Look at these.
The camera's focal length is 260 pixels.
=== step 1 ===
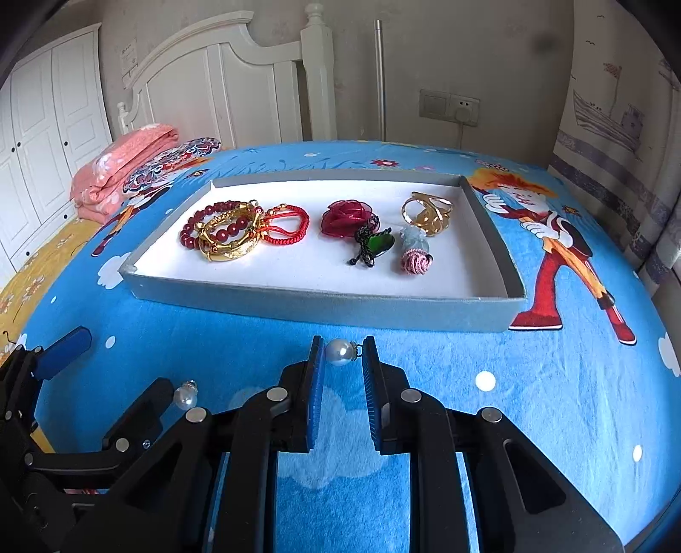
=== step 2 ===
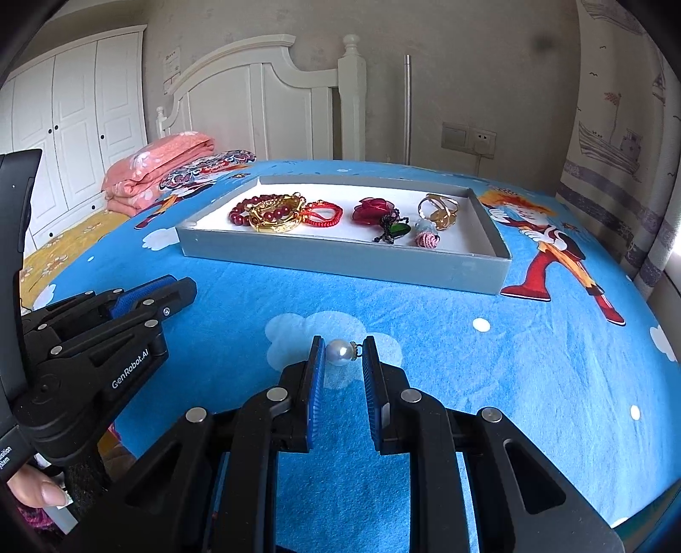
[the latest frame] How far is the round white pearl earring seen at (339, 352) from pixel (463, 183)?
~424 mm
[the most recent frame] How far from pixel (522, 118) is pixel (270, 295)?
~846 mm
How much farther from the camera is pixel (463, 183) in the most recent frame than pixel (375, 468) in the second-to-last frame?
322 mm
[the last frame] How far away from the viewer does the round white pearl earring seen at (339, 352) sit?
~124 mm
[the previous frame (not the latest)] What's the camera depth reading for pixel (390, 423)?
~68 mm
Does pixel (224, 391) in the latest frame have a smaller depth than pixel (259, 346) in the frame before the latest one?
yes
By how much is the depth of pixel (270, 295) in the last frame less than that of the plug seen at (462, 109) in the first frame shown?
384 mm
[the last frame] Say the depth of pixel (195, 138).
~1006 mm
